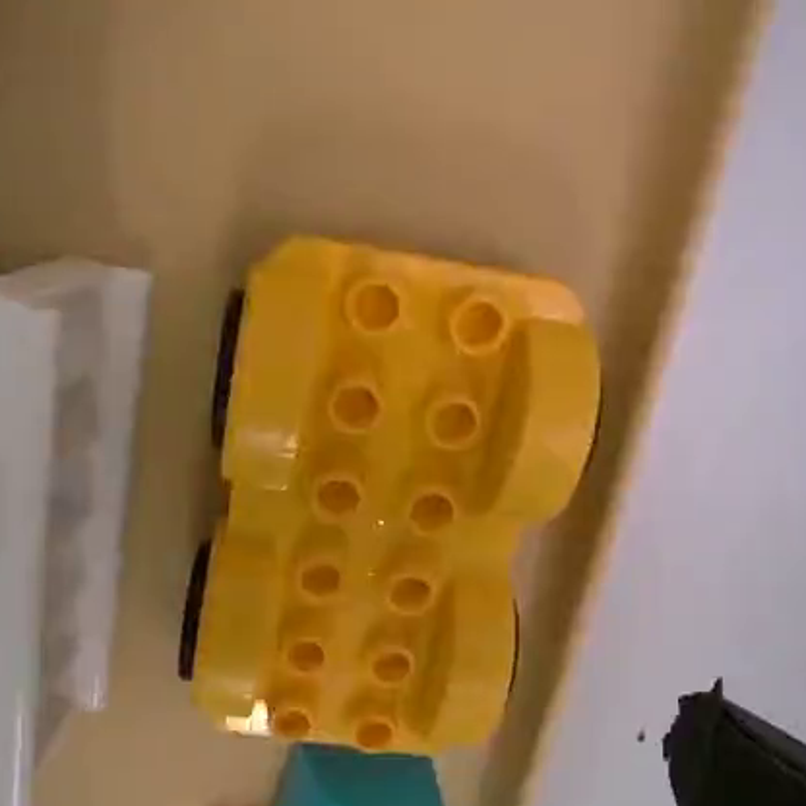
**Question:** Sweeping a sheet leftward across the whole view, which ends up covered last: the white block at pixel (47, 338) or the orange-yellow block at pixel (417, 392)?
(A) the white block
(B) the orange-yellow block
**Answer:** (A) the white block

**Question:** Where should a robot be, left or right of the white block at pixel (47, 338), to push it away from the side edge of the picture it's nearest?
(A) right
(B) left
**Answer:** (B) left

